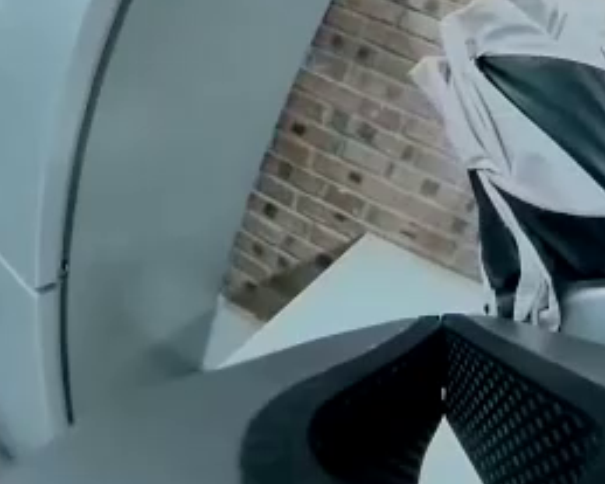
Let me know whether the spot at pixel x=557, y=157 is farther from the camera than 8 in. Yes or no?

No.

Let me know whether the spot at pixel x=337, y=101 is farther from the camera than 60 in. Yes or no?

No.

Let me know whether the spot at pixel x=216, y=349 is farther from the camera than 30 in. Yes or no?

Yes.

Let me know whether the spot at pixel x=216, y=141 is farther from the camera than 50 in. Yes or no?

No.

